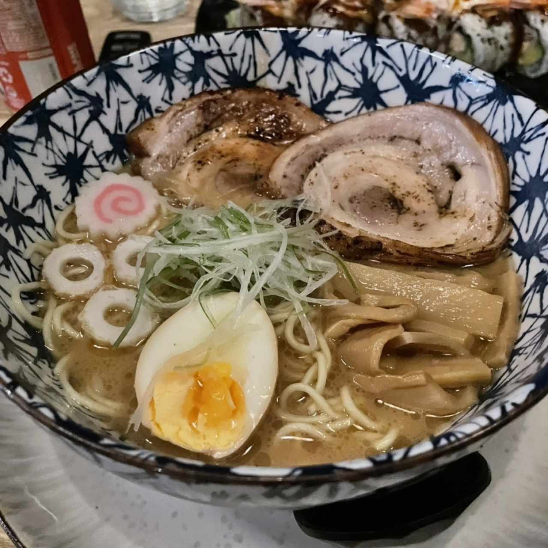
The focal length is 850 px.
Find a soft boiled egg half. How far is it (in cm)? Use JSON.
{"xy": [208, 376], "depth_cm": 28.8}
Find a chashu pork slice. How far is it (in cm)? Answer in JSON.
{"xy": [403, 185], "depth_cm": 35.6}
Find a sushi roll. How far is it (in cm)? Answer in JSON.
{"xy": [483, 40], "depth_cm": 40.0}
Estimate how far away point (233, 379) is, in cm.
29.3
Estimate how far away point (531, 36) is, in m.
0.397
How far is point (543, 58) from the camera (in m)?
0.403
